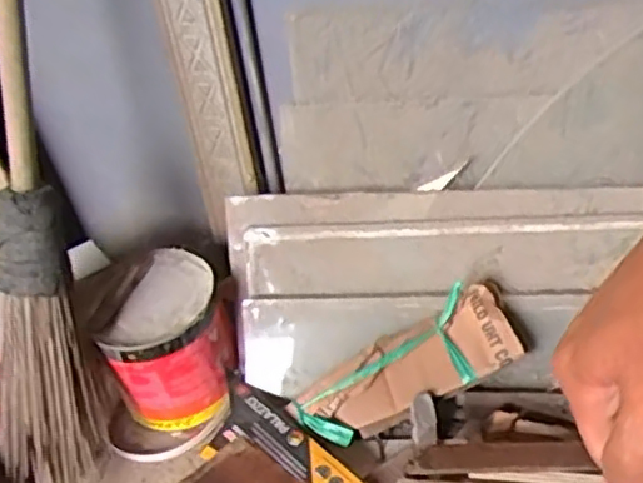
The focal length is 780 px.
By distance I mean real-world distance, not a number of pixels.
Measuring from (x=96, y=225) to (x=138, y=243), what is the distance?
0.254 ft

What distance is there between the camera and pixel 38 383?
832mm

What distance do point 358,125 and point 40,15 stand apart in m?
0.34

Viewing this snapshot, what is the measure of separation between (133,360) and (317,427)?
0.21 metres

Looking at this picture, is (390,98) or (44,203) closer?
(44,203)

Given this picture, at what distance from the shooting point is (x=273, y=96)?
912mm

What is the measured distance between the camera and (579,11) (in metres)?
0.82

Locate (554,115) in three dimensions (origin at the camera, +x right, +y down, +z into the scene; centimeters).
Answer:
(25.7, -13.9, 84.4)

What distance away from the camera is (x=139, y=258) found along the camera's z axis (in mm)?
957

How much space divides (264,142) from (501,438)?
17.28 inches

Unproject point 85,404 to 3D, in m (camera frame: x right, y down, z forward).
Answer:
(-0.251, 0.175, 0.856)

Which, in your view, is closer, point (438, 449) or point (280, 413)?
point (438, 449)

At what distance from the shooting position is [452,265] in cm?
88.8

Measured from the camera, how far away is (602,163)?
85.0cm

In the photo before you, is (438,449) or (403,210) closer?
(438,449)

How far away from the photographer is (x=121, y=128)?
3.245 ft

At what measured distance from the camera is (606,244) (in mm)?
858

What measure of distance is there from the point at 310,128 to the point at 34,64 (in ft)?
0.96

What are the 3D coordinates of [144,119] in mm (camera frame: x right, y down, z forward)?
(-226, -157, 1027)

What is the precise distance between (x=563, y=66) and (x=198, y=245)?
0.57 m

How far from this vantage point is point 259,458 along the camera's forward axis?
63.8 cm
